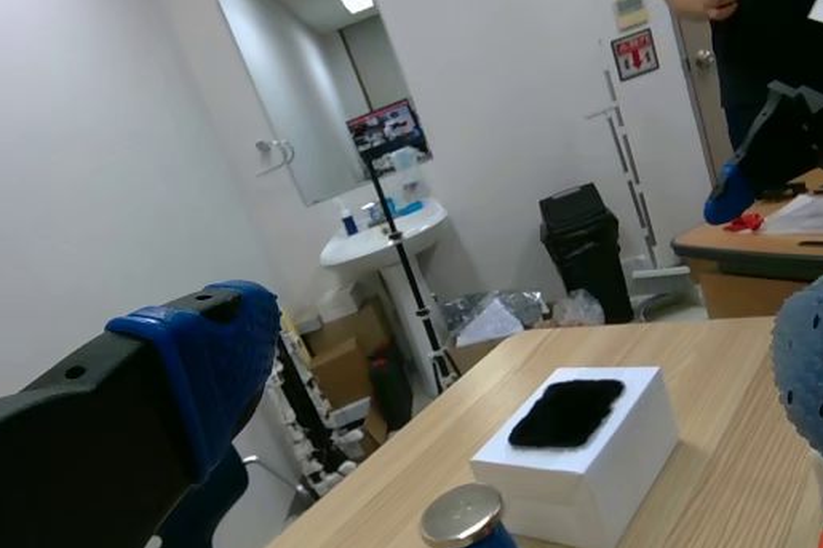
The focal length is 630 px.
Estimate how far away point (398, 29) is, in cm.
249.2
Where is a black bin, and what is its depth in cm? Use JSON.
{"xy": [579, 226], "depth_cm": 248.4}
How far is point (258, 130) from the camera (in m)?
2.553
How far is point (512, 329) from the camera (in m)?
2.393
